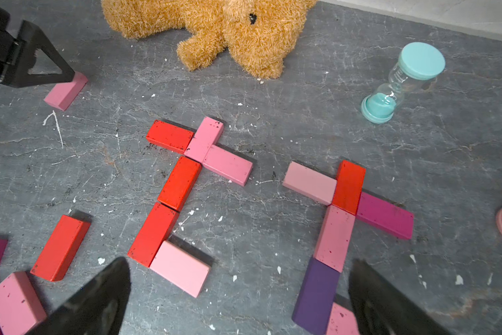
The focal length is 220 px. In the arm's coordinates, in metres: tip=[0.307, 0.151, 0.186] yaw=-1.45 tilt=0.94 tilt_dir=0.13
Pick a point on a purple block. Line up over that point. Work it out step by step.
Purple block: pixel (314, 304)
Going straight down, the gripper lands at: (245, 266)
Error right in the picture ≈ 0.070 m
Error up in the picture ≈ -0.032 m
Picture right, in the arm's axes = (cos(yaw), sin(yaw)) = (cos(-1.45), sin(-1.45)) = (0.121, -0.993)
Picture up, in the arm's axes = (-sin(yaw), cos(yaw)) = (0.993, 0.121)
Move = error right × picture right + error up × picture up = 0.070 × (0.121, -0.993) + (-0.032) × (0.993, 0.121) = (-0.023, -0.073) m
Goal = tip + move = (0.307, 0.151) + (-0.023, -0.073) = (0.284, 0.078) m
Length of the move = √((-0.023)² + (-0.073)²) = 0.077 m
Lined up before the move (within 0.02 m)? 0.077 ≥ 0.02, so no
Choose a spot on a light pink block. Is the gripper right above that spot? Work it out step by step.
Light pink block: pixel (180, 268)
Going straight down, the gripper lands at: (245, 266)
Error right in the picture ≈ -0.070 m
Error up in the picture ≈ -0.003 m
Picture right, in the arm's axes = (cos(yaw), sin(yaw)) = (cos(-1.45), sin(-1.45)) = (0.121, -0.993)
Picture up, in the arm's axes = (-sin(yaw), cos(yaw)) = (0.993, 0.121)
Move = error right × picture right + error up × picture up = -0.070 × (0.121, -0.993) + (-0.003) × (0.993, 0.121) = (-0.011, 0.069) m
Goal = tip + move = (0.307, 0.151) + (-0.011, 0.069) = (0.296, 0.220) m
Length of the move = √((-0.011)² + 0.069²) = 0.070 m
Lined up (within 0.02 m)? 0.070 ≥ 0.02, so no
